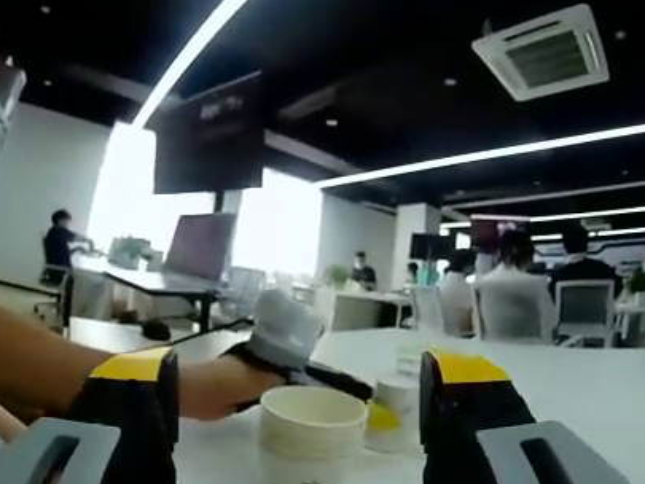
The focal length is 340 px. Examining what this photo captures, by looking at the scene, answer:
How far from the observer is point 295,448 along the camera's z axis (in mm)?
177

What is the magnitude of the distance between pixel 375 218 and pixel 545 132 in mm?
3965

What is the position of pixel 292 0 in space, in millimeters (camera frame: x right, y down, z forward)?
(-213, -1971, 2248)

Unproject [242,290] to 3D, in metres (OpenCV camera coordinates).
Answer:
(-0.741, 0.468, 3.105)

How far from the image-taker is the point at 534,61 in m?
1.940

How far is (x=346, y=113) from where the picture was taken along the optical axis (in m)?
4.057

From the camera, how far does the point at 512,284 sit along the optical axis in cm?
142.8

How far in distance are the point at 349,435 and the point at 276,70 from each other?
3.694 m

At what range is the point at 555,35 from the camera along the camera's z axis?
160.8 centimetres

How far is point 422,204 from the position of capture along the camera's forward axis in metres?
6.478

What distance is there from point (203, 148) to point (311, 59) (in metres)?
2.483

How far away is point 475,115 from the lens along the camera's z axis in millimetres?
3562

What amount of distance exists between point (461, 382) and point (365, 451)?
31.9 cm

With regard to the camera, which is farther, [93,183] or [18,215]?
[93,183]

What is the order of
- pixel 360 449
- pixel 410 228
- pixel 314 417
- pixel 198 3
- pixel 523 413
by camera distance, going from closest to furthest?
pixel 523 413 < pixel 314 417 < pixel 360 449 < pixel 198 3 < pixel 410 228

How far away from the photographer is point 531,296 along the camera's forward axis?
1.340 metres

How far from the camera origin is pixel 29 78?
9.347 feet

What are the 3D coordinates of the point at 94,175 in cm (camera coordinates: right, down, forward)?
(-344.4, -92.1, 419.7)

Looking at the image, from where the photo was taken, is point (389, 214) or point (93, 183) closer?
point (93, 183)

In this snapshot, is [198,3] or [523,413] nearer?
[523,413]

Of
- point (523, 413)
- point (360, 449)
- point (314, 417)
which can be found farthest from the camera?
point (360, 449)

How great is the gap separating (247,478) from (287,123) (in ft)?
15.426

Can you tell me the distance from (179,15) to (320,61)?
58.60 inches
